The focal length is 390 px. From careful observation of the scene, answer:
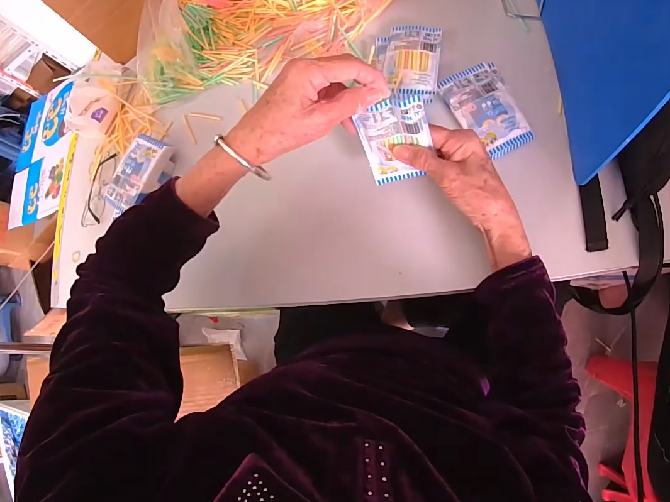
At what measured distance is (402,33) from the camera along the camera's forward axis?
0.418 m

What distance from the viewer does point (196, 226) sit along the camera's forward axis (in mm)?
359

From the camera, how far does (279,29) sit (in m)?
0.479

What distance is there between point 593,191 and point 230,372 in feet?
1.999

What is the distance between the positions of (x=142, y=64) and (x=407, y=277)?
19.87 inches

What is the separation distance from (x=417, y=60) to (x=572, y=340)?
33.20 inches

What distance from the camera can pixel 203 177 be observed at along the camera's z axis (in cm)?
29.2

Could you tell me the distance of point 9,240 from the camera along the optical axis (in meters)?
1.418

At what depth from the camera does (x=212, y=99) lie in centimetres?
49.6

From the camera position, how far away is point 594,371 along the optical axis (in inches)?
32.65

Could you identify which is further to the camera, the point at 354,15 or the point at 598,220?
the point at 354,15

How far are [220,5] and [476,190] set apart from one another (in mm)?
483

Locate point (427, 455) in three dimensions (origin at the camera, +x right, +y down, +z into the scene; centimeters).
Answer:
(6.6, 14.3, 23.9)

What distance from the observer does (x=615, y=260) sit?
0.321 metres

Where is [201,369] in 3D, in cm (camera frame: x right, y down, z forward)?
(-22.5, 20.4, 61.1)

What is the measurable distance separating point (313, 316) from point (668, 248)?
54.7cm

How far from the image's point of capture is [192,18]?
487 millimetres

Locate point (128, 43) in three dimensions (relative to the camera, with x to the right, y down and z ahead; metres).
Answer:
(-0.340, -0.344, 0.506)

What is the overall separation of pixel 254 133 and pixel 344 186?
150 millimetres
